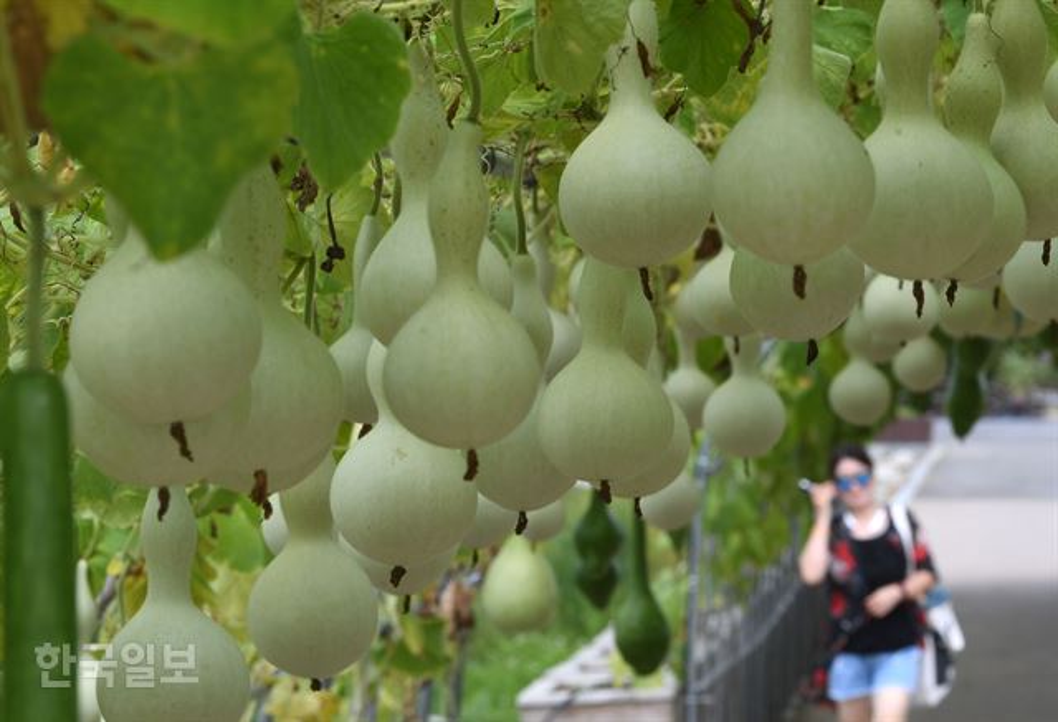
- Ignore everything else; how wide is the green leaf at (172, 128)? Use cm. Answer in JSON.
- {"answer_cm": 16.8}
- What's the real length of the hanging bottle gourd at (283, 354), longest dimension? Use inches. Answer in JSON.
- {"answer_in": 11.0}
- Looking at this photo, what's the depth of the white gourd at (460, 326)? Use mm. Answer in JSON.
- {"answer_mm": 2398}
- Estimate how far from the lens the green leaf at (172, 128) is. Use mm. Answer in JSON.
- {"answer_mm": 1987}
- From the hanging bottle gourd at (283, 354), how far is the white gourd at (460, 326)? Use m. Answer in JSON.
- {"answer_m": 0.156}
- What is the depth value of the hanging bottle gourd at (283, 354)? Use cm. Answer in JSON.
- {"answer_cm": 240.2}
